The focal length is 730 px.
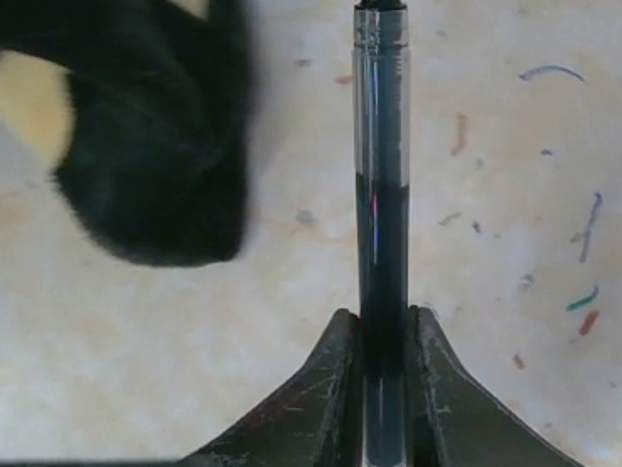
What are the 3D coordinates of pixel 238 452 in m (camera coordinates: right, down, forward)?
(-0.008, 0.024, 0.082)

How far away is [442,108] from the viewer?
25.5 centimetres

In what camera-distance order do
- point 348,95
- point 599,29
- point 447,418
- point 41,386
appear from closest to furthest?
point 447,418 < point 599,29 < point 348,95 < point 41,386

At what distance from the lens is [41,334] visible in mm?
322

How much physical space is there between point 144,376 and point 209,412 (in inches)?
1.25

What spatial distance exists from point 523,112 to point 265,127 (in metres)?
0.097

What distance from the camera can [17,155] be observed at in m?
0.324

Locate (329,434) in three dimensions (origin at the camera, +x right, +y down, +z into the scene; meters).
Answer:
(0.002, 0.024, 0.087)

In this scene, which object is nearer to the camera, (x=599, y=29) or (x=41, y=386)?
(x=599, y=29)

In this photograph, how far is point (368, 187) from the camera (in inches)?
5.06

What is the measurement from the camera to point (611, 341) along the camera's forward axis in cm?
23.6

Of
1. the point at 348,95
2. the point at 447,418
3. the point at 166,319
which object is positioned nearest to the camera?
the point at 447,418

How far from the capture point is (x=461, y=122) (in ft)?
0.830

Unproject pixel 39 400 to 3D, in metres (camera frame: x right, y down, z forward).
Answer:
(-0.112, 0.070, 0.323)

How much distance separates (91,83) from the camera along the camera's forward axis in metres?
0.252

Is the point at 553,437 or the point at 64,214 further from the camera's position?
the point at 64,214

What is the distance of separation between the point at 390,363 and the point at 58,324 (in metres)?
0.225

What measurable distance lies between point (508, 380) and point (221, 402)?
0.112 metres

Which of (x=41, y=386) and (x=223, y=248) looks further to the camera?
(x=41, y=386)

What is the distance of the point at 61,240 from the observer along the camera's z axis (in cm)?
31.7

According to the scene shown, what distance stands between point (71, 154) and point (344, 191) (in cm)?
9.6

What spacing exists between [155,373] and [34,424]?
2.50 inches

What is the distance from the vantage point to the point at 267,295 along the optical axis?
0.927 ft
